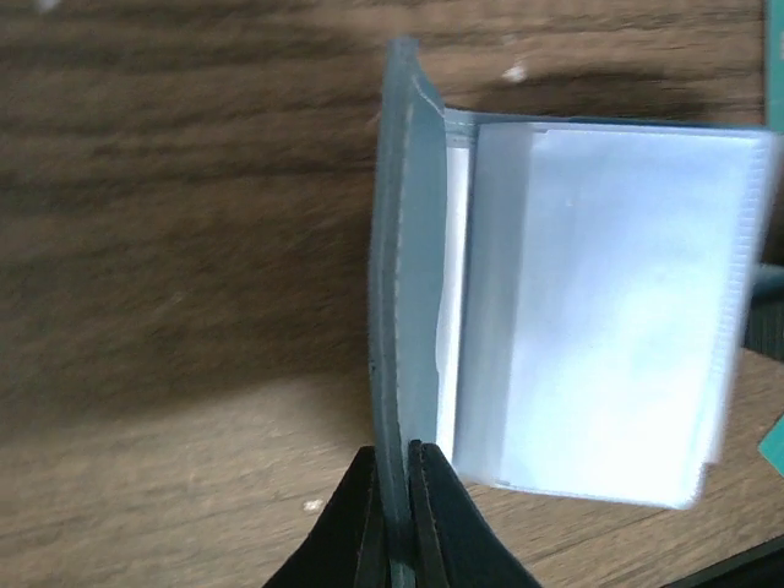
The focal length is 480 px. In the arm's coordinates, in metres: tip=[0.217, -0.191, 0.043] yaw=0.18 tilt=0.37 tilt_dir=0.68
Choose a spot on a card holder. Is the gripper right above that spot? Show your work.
Card holder: pixel (600, 306)
Where the gripper would land: (354, 394)
Gap right in the image ≈ 0.053 m
Gap up in the image ≈ 0.026 m
Image right, in the arm's axes = (cos(yaw), sin(yaw)) = (cos(0.18), sin(0.18)) = (0.984, 0.179)
Image up, in the arm's axes = (-sin(yaw), cos(yaw)) = (-0.179, 0.984)
Move = gap right × image right + gap up × image up = 0.053 × (0.984, 0.179) + 0.026 × (-0.179, 0.984) = (0.047, 0.035) m
Target = tip + move = (0.217, -0.191) + (0.047, 0.035) = (0.264, -0.156) m
Length of the move = √(0.047² + 0.035²) = 0.059 m
Lined up (within 0.02 m)? 0.059 ≥ 0.02, so no
